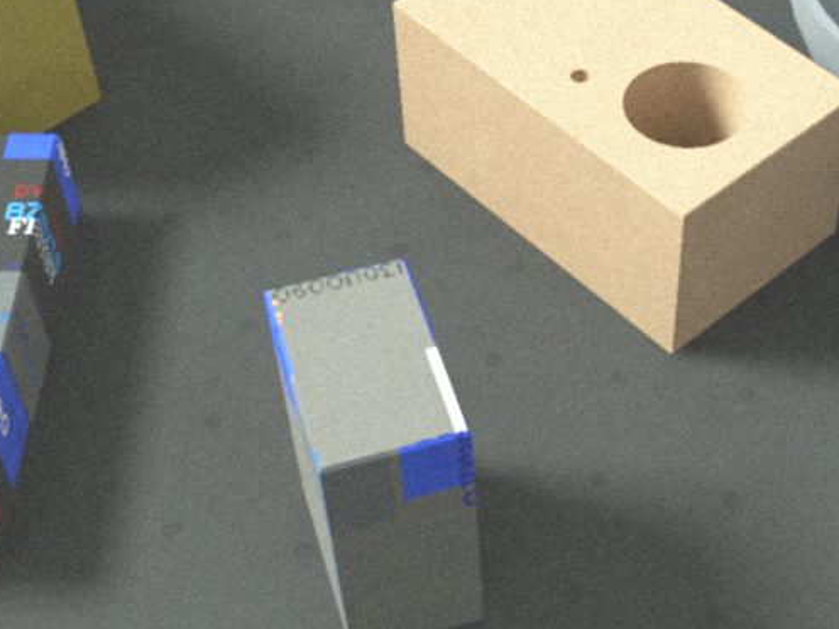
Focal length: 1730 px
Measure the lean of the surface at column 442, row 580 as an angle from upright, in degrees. 0°
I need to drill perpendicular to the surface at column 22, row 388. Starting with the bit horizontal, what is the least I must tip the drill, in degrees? 0°
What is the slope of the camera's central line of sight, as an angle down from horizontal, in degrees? 49°
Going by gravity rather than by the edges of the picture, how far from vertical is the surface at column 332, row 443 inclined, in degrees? 90°
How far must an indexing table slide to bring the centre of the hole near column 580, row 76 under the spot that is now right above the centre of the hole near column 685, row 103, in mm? 28mm
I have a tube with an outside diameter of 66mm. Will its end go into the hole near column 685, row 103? No
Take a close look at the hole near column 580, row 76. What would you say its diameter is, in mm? 5mm
